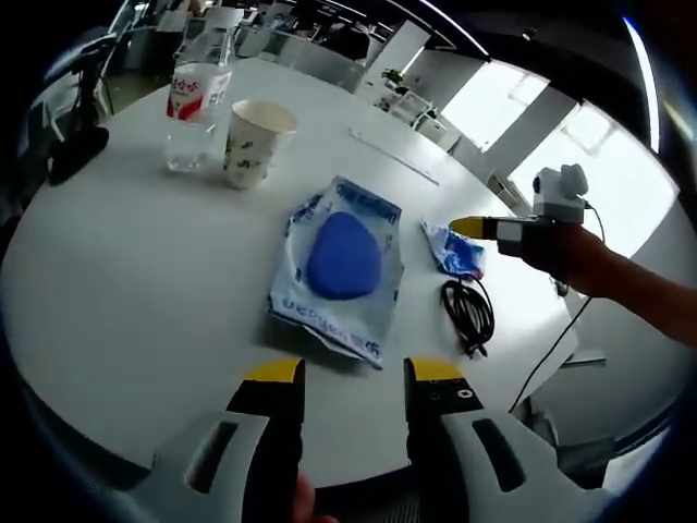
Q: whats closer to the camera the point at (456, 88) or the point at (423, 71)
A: From the camera's viewpoint, the closer of the point at (456, 88) and the point at (423, 71) is the point at (456, 88).
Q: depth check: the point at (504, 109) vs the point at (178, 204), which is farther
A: In terms of distance to the camera, between the point at (504, 109) and the point at (178, 204) the larger belongs to the point at (504, 109).
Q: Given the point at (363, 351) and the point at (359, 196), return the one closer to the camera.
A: Comparing how far the point at (363, 351) and the point at (359, 196) are from the camera, the nearer is the point at (363, 351).
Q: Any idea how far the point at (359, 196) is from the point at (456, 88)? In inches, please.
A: In the real scene, the point at (359, 196) and the point at (456, 88) are separated by 199.6 in, point to point.
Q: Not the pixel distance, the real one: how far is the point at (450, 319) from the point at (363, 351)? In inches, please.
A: The point at (450, 319) and the point at (363, 351) are 6.2 in apart.
